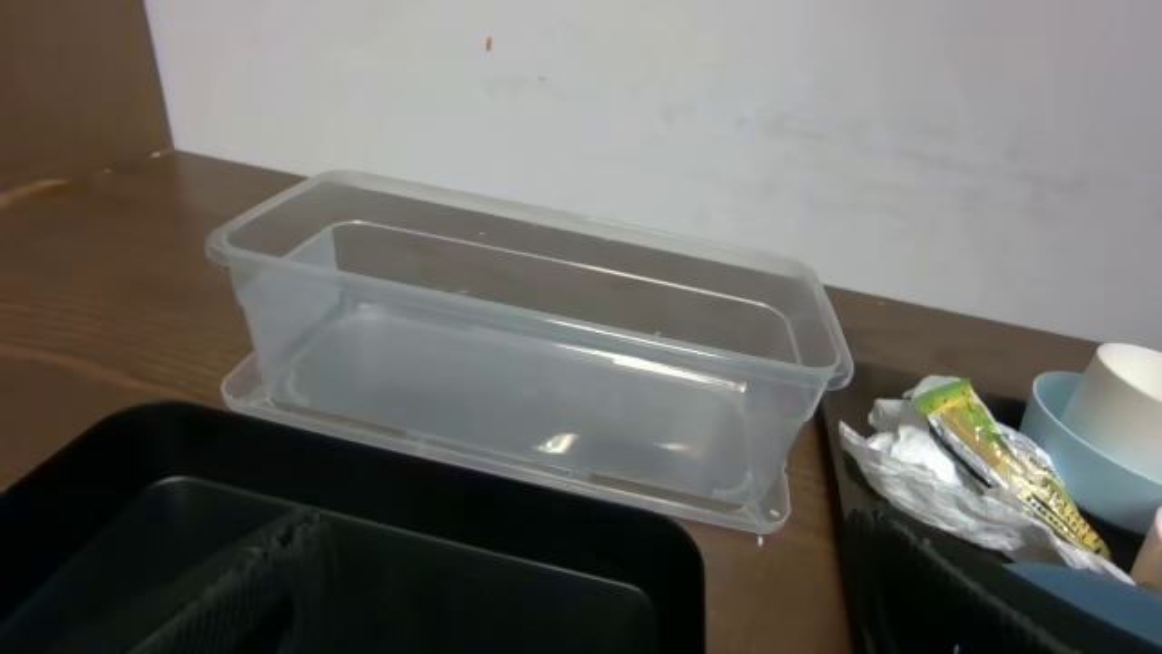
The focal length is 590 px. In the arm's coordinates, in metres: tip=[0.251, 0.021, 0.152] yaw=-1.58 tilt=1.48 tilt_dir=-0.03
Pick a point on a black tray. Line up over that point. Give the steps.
Black tray: pixel (494, 564)
Where the gripper would land: below the image
Gap right in the image ≈ -0.013 m
Gap up in the image ≈ 0.111 m
Image right, in the arm's axes = (cos(yaw), sin(yaw)) = (cos(-1.58), sin(-1.58)) = (-0.009, -1.000)
Image up, in the arm's axes = (-sin(yaw), cos(yaw)) = (1.000, -0.009)
Move = gap right × image right + gap up × image up = -0.013 × (-0.009, -1.000) + 0.111 × (1.000, -0.009) = (0.111, 0.012) m
Target = tip + move = (0.251, 0.021) + (0.111, 0.012) = (0.362, 0.033) m
Length of the move = √(0.111² + 0.012²) = 0.112 m
Lined up before the move (within 0.02 m)? 0.112 ≥ 0.02, so no
